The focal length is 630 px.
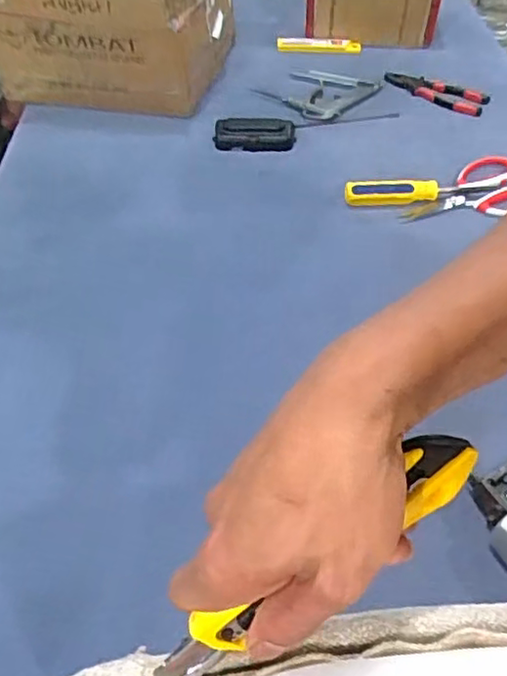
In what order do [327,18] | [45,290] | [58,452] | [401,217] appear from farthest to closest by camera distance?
1. [327,18]
2. [401,217]
3. [45,290]
4. [58,452]

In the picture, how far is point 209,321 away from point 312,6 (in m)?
0.650

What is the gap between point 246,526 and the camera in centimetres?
24.0

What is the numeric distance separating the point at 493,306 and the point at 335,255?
500 millimetres

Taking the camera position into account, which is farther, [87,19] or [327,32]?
[327,32]

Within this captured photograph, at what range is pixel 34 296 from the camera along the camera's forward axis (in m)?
0.700

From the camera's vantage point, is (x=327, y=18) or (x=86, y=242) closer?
(x=86, y=242)

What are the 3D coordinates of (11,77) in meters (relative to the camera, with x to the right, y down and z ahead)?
(-0.351, -0.379, 0.921)

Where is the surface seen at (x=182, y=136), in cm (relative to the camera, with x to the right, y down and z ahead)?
(-9.9, -28.3, 88.0)

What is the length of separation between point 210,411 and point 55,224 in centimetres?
35.8

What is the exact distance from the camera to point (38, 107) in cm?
96.5

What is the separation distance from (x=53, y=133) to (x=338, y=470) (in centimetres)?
84.1

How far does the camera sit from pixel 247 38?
1.089m

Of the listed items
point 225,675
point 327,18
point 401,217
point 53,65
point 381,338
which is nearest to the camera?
point 381,338

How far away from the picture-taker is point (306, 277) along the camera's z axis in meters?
0.698

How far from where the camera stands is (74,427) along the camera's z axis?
59.0 cm

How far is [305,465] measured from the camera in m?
0.230

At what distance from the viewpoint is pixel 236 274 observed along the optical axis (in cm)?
68.8

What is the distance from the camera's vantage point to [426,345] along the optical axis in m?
0.228

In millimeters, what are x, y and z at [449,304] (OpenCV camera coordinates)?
(73, -13, 232)

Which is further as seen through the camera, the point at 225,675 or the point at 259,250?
the point at 259,250

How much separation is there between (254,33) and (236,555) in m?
1.064
